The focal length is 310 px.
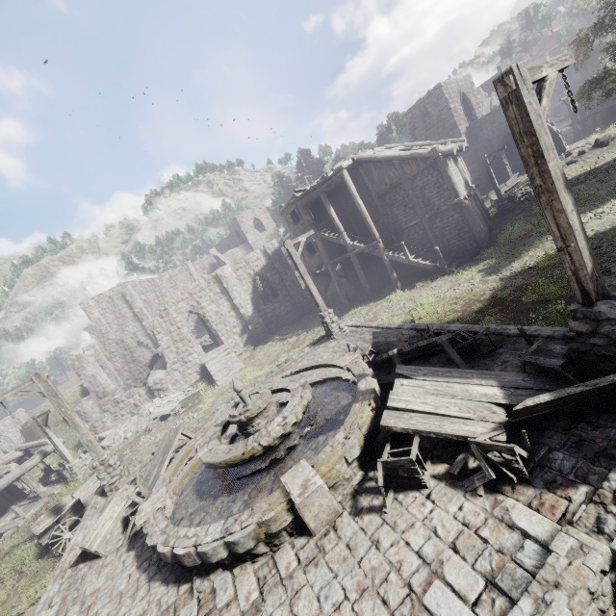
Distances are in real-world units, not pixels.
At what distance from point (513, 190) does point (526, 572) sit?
26.7m

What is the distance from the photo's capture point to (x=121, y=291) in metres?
41.5

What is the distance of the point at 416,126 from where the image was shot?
3127 cm

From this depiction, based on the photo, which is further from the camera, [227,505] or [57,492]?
[57,492]

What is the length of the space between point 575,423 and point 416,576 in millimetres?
3085

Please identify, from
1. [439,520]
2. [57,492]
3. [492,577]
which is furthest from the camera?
[57,492]

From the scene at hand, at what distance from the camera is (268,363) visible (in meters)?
23.4

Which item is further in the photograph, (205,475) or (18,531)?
(18,531)

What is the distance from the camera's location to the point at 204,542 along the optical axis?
498 cm

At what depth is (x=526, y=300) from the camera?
452 inches

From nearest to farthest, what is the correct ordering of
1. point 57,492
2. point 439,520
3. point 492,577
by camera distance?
point 492,577
point 439,520
point 57,492

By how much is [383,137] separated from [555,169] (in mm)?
80983

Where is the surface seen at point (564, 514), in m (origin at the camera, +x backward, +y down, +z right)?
(-3.53, 2.37, 2.94)

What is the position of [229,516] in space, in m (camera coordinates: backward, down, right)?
(-5.61, 3.79, -1.43)

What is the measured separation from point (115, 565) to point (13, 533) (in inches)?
609

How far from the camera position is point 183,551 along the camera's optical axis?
508 centimetres

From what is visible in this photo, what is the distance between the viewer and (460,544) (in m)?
3.79

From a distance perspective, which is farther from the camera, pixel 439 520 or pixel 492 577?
pixel 439 520

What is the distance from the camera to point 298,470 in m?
5.30

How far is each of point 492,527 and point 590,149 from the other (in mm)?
32559

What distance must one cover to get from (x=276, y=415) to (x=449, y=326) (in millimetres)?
5515

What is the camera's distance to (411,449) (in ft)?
15.9

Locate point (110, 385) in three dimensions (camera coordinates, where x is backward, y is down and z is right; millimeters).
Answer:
(-28109, 7071, -18051)
